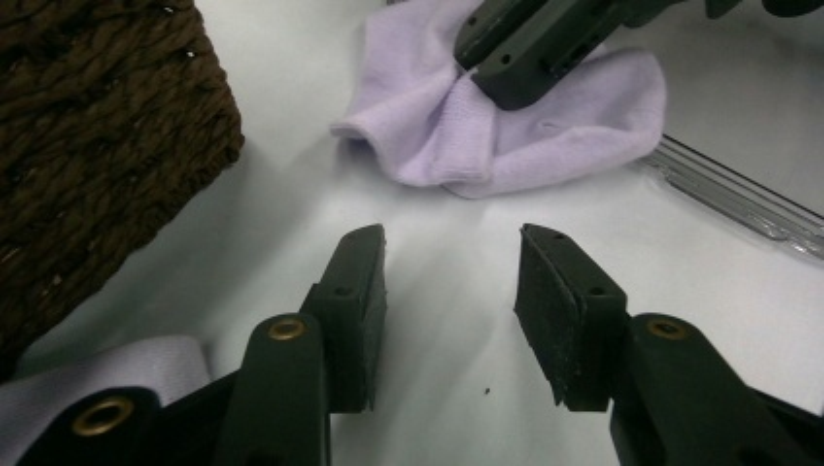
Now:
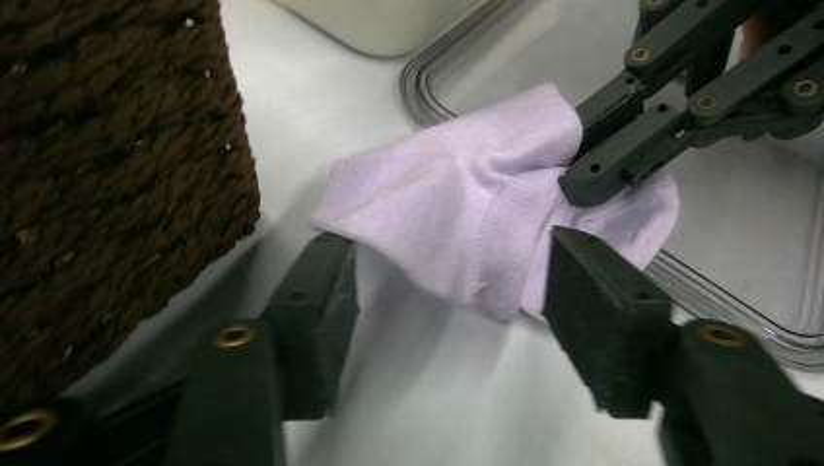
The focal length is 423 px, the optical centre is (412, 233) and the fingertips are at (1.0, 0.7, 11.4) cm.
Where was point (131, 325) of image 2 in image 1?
[116, 253]
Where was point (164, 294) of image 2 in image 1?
[149, 221]
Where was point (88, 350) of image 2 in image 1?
[73, 276]
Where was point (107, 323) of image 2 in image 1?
[92, 251]
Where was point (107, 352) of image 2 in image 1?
[96, 280]
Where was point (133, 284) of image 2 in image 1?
[110, 207]
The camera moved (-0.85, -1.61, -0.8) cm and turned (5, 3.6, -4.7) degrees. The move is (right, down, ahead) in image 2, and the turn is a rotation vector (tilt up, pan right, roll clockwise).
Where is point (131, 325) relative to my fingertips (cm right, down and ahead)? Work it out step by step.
In image 1: (116, 253)
Lens distortion: small
Corrected for the turn = (116, 253) rotated by (-5, -3.6, 4.7) degrees = (70, 265)
Shift in x = 70 - 131 = -61 px
Pixels from centre = 70 - 412 = -342 px
Depth = (focal length × move right - pixels from centre × move ahead) / shift = (423 × (-0.85) - (-342) × (-0.8)) / (-61) = (-359.55 - 273.6) / (-61) = -633.15 / (-61) = 10.4 cm
Right of the camera = (x - centre x) × depth / focal length = (131 - 412) × 10.4 / 423 = -6.9 cm
Down from the camera = (y - centre y) × depth / focal length = (325 - 233) × 10.4 / 423 = 2.3 cm
Offset = (right, down, depth) - fingertips = (-6.9, 2.3, 10.4) - (1.0, 0.7, 11.4) = (-7.9, 1.6, -1.0) cm
Between the fingers? no
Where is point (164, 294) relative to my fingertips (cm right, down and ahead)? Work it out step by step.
In image 1: (149, 221)
Lens distortion: small
Corrected for the turn = (149, 221) rotated by (-5, -3.6, 4.7) degrees = (111, 235)
Shift in y = 235 - 294 = -59 px
Pixels from centre = 235 - 233 = 2 px
Depth = (focal length × move down - pixels from centre × move ahead) / shift = (423 × (-1.61) - 2 × (-0.8)) / (-59) = (-681.03 - (-1.6)) / (-59) = -679.43 / (-59) = 11.5 cm
Right of the camera = (x - centre x) × depth / focal length = (164 - 412) × 11.5 / 423 = -6.7 cm
Down from the camera = (y - centre y) × depth / focal length = (294 - 233) × 11.5 / 423 = 1.7 cm
Offset = (right, down, depth) - fingertips = (-6.7, 1.7, 11.5) - (1.0, 0.7, 11.4) = (-7.7, 1.0, 0.1) cm
Between the fingers? no
